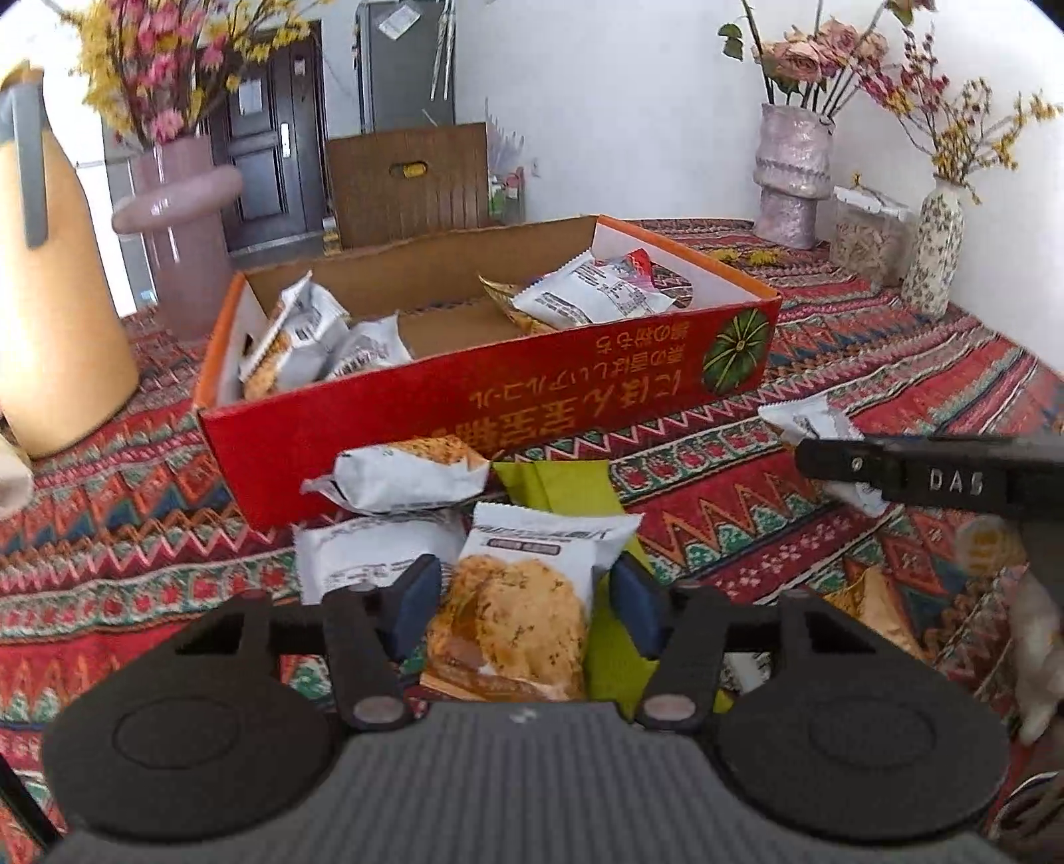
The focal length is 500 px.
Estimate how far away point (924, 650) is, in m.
0.146
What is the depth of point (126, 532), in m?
0.200
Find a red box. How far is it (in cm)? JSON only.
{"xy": [465, 405], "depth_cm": 21.3}
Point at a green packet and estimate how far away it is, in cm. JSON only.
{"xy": [566, 479], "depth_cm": 20.7}
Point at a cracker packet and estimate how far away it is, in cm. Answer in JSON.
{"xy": [525, 599], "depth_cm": 12.0}
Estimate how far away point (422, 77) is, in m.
2.276
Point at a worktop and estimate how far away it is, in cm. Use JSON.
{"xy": [765, 532], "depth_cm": 20.8}
